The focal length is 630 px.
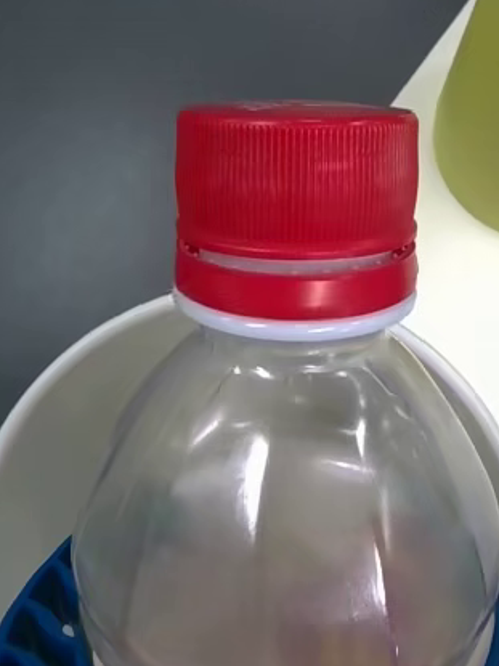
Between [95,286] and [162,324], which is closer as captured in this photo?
[162,324]

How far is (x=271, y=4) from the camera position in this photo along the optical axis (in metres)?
1.182

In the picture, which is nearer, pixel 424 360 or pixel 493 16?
pixel 424 360

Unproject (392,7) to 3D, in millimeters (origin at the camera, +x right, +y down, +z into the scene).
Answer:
(270, -617, 1158)

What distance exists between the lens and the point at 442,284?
45.6cm

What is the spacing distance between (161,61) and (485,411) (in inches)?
45.16

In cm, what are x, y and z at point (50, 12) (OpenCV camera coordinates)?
(-38.3, -62.1, 122.5)

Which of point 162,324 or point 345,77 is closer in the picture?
point 162,324

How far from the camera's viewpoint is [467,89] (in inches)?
12.97

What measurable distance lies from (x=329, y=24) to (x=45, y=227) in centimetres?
66.1

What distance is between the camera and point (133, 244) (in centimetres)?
120.2

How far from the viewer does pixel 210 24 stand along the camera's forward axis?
1.194m

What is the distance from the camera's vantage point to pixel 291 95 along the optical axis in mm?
1179

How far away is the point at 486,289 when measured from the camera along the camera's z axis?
0.455m

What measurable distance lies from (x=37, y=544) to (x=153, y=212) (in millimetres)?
983

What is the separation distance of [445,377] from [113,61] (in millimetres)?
1169

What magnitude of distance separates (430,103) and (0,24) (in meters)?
1.082

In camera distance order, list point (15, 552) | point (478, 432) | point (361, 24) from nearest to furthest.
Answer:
point (478, 432) → point (15, 552) → point (361, 24)

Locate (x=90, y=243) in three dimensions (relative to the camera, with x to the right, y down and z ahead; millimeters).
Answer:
(-299, -171, 1211)

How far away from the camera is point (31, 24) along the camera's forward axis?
122.9cm

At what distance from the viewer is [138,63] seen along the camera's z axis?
1206 millimetres

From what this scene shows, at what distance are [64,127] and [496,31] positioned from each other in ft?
3.593

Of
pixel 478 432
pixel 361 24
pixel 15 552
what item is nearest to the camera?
pixel 478 432
